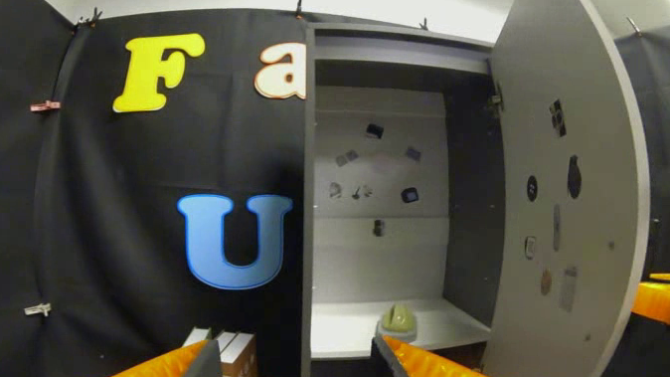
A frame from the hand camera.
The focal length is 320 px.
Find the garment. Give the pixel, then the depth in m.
can't see any garment
